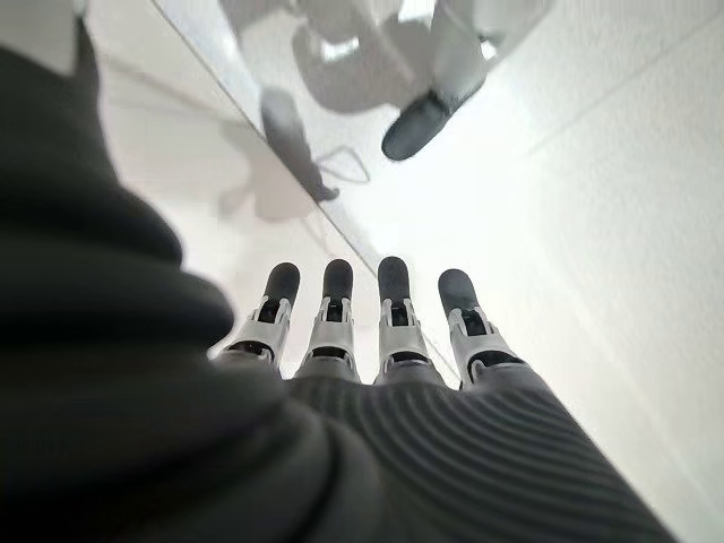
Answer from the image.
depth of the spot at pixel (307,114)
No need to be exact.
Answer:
The camera is 0.55 m from the spot at pixel (307,114).
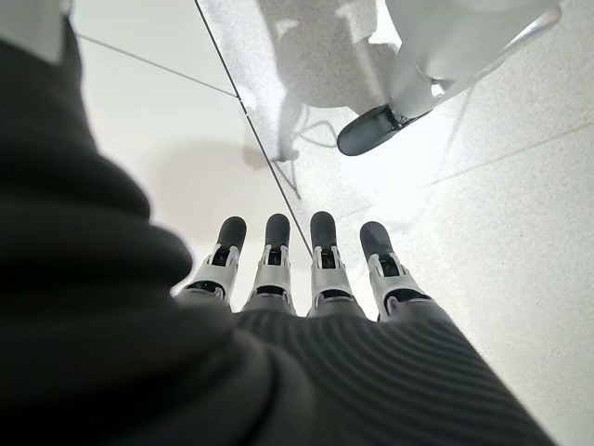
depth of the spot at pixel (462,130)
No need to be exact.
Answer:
The camera is 0.49 m from the spot at pixel (462,130).
